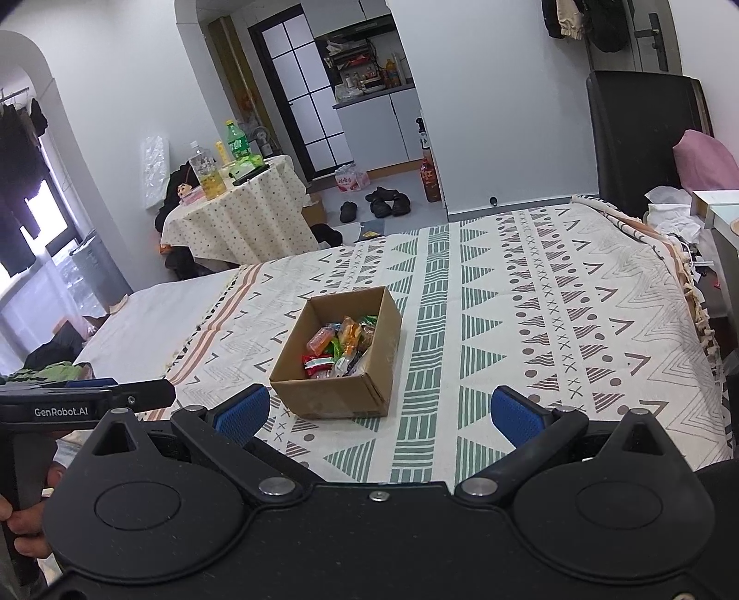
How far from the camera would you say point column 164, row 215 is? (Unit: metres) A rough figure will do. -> 1.58 metres
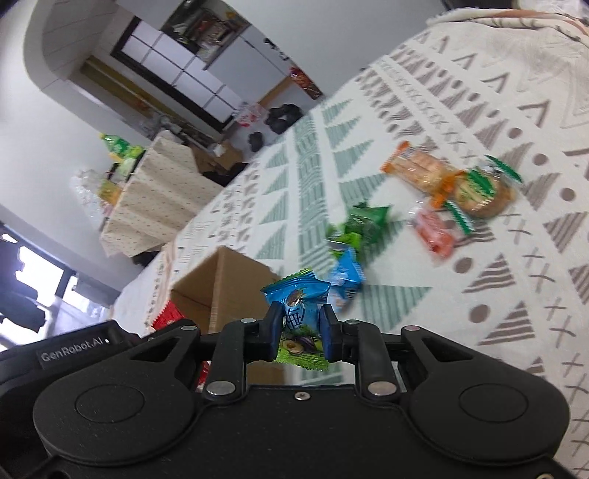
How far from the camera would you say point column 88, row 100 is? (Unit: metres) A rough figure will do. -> 1.34 metres
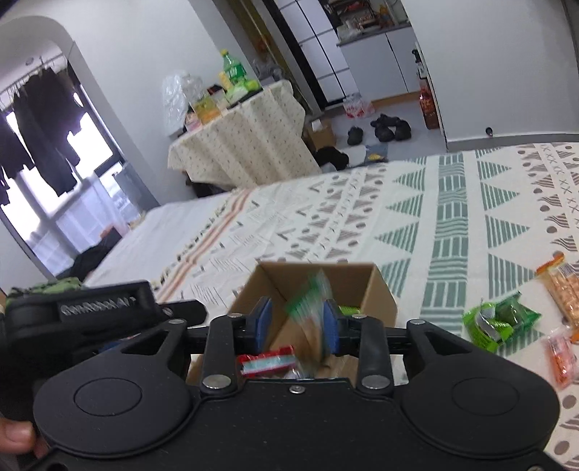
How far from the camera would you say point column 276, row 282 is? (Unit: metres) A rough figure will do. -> 0.33 metres
